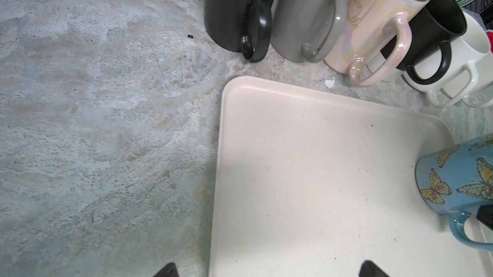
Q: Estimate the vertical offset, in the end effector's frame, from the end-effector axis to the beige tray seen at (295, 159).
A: Down 0.024 meters.
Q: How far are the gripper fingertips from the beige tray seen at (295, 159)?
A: 0.156 meters.
